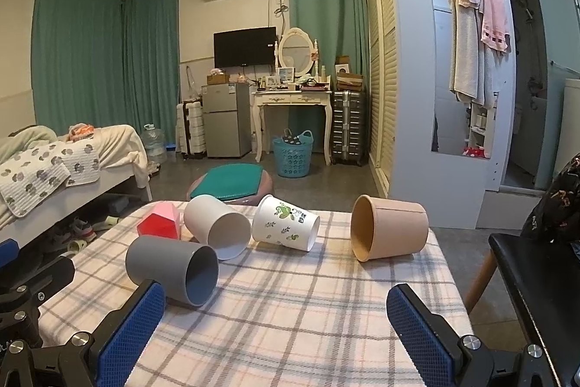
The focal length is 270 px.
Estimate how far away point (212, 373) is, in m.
0.20
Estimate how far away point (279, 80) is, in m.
2.53
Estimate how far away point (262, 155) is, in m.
2.81
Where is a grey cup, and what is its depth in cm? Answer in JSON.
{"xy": [170, 261], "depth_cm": 26.0}
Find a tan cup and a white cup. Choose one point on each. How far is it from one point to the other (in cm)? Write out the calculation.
Tan cup: pixel (384, 228), depth ~ 30.4 cm
White cup: pixel (280, 222), depth ~ 35.9 cm
Gap in the image plane ~ 12.4 cm
Depth gap = 35.9 - 30.4 = 5.5 cm
Distance = sqrt(gap in the image plane**2 + depth gap**2) = sqrt(12.4**2 + 5.5**2) = 13.6 cm
